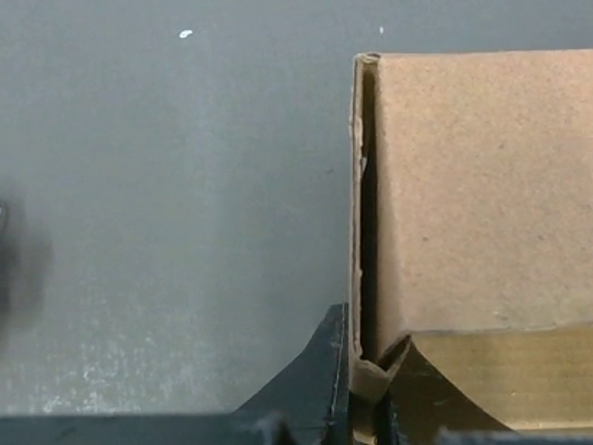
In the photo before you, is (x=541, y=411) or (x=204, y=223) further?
(x=204, y=223)

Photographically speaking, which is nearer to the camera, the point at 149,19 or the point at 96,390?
the point at 96,390

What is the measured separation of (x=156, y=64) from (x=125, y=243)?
5.8cm

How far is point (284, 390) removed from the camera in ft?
0.289

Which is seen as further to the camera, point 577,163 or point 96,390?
point 96,390

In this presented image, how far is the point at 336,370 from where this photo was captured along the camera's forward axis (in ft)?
0.319

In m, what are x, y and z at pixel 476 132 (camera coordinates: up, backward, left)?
(0.013, -0.078, -0.026)

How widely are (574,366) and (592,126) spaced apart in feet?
0.317

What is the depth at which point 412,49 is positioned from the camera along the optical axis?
181 millimetres

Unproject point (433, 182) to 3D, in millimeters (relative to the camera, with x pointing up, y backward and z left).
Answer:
(5, -75, -18)

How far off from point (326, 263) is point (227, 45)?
0.078 meters

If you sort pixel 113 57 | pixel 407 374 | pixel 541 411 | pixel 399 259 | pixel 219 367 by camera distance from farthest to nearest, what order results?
1. pixel 113 57
2. pixel 219 367
3. pixel 541 411
4. pixel 407 374
5. pixel 399 259

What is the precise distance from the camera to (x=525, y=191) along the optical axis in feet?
0.239

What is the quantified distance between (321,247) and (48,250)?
0.083 m

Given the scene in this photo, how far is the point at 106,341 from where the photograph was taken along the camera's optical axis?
0.173 m

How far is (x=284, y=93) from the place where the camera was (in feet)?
0.599

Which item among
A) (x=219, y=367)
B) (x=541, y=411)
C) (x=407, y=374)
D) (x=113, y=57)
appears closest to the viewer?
(x=407, y=374)

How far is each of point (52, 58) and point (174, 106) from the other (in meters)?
0.043

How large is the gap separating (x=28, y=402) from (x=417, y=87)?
0.491 ft

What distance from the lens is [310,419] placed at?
7.5 centimetres

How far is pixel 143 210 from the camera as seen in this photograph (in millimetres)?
180

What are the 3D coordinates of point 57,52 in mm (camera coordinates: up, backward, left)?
(54, -192, 76)

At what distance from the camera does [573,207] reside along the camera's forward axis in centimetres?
7.1
